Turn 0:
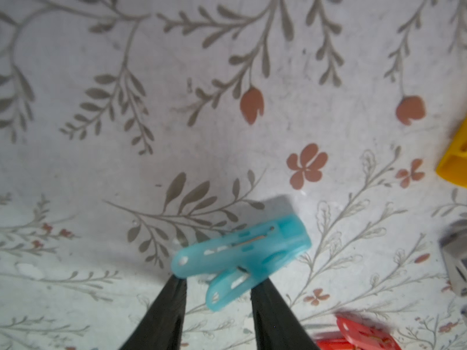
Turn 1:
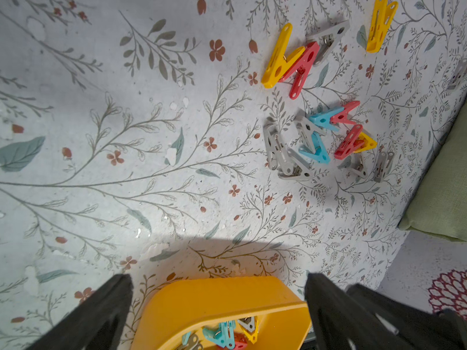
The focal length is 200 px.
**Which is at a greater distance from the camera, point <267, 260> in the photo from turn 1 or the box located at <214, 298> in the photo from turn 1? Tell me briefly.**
That would be point <267, 260> in the photo from turn 1.

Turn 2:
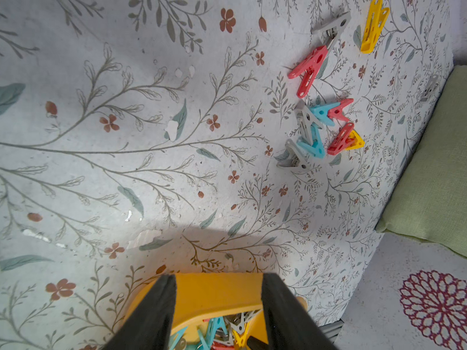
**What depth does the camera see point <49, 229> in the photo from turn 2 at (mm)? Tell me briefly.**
134mm or so.

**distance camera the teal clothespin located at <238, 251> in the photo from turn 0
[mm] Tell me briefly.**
Maybe 85mm.

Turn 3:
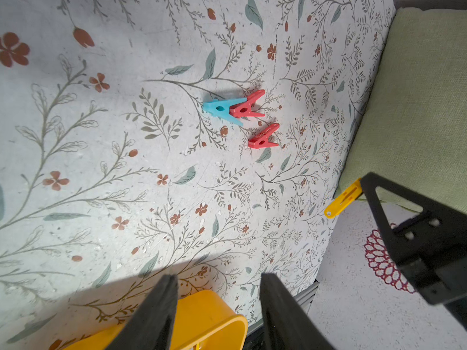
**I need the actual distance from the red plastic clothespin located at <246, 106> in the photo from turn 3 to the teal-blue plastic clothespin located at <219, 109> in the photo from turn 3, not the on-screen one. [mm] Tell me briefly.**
Estimated: 36mm.

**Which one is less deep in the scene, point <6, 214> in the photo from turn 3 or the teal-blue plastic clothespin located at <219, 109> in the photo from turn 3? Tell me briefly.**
That would be point <6, 214> in the photo from turn 3.

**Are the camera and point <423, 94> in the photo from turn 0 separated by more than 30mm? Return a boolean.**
True

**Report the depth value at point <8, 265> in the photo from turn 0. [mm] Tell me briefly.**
Roughly 79mm from the viewpoint.

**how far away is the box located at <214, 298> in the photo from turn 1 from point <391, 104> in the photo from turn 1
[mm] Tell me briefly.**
It comes to 386mm.

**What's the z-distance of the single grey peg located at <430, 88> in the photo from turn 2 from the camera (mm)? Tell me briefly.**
Approximately 448mm.

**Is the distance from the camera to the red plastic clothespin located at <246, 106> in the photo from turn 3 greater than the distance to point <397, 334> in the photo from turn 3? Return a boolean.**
False

